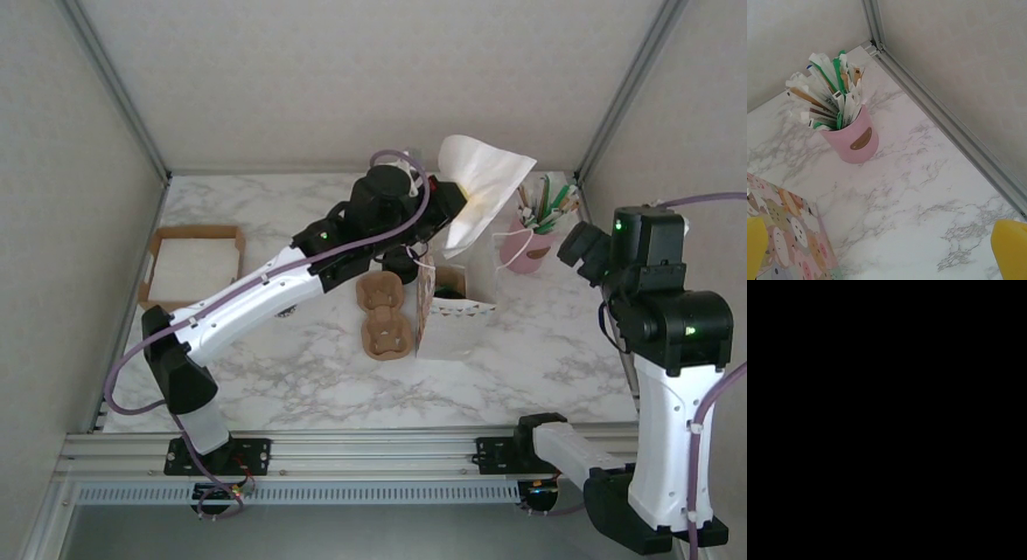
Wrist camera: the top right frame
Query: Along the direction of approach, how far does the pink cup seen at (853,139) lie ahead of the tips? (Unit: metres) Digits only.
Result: 0.33
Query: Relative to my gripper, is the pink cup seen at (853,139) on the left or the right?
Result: left
